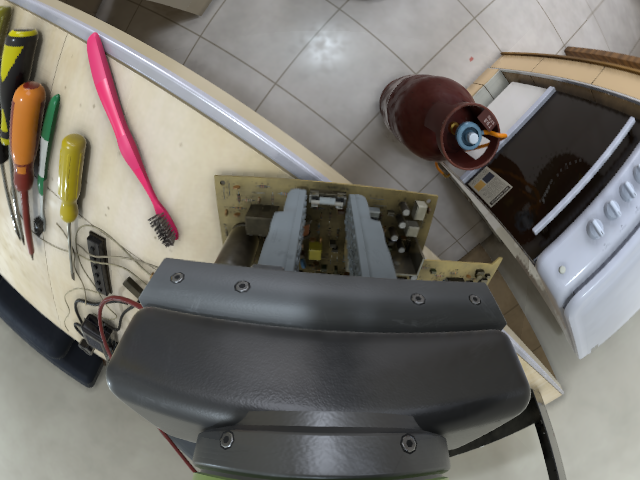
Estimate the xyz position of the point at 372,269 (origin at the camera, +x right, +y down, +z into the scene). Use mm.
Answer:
(20, 11, 101)

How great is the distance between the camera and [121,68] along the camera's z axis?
12.1 centimetres

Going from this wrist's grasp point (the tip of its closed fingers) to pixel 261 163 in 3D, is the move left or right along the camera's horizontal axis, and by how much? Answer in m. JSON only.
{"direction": "left", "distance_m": 0.042}

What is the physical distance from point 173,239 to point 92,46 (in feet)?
0.55

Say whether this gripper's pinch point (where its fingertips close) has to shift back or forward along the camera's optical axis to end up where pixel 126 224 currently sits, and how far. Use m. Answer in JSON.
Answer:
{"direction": "forward", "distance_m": 0.035}

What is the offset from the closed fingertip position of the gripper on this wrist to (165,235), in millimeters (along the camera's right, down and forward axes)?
(-126, 17, 24)

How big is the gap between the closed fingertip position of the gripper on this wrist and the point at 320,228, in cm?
3.1

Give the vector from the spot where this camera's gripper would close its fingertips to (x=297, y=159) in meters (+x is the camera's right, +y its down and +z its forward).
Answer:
(-0.019, -0.032, 0.005)

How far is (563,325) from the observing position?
0.49 meters

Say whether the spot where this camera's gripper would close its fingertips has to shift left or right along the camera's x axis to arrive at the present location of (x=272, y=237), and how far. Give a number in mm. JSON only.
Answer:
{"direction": "left", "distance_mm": 24}

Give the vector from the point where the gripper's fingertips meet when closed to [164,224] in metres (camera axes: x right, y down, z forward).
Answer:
(-0.126, 0.009, 0.022)

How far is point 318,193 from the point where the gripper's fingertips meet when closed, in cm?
1.2

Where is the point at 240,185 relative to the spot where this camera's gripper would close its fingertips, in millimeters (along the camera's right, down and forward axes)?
(-57, -16, 9)

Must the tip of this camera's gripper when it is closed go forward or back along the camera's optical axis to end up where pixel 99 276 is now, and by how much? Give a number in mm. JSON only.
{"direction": "forward", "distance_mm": 63}

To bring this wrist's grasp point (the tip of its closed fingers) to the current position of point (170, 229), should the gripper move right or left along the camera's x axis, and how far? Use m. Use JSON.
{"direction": "left", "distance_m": 0.124}

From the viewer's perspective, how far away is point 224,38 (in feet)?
2.76

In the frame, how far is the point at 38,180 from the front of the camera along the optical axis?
0.512ft

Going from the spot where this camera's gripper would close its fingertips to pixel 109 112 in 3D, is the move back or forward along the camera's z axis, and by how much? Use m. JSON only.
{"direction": "back", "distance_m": 0.031}
